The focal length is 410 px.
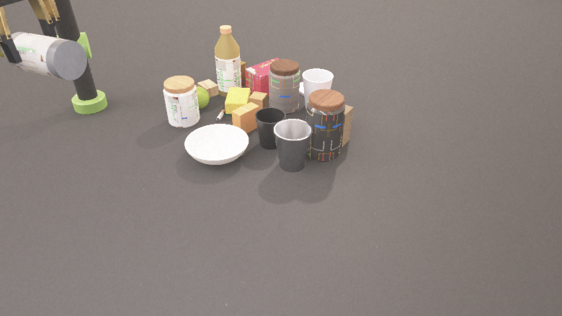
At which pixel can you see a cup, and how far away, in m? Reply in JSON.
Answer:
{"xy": [292, 148], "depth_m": 0.856}

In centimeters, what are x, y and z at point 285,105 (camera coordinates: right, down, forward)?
(1.2, -13.8, 107.7)

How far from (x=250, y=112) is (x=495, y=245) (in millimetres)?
590

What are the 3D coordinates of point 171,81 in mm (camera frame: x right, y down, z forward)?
(-266, -186, 1002)

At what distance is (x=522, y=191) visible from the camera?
86.3 centimetres

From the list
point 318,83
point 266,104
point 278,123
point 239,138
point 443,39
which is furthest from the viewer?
point 443,39

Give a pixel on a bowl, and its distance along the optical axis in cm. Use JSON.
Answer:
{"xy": [217, 144], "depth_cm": 98.2}

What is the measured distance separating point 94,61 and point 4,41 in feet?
2.81

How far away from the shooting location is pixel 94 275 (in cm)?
68.6

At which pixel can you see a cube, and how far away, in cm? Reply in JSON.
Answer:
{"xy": [259, 99], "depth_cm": 108.7}

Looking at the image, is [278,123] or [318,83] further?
[318,83]

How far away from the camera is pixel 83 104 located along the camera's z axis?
1070 millimetres

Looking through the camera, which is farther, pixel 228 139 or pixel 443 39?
pixel 443 39

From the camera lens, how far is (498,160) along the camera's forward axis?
950 millimetres

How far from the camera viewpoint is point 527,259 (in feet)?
2.37

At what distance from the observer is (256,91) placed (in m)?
1.12

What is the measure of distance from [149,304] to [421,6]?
5.692ft

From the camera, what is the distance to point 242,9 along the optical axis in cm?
180.4

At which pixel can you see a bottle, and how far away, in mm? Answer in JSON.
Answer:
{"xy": [227, 61], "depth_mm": 1109}

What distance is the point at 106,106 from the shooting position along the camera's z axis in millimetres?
1117

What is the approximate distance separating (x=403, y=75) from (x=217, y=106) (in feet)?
1.95
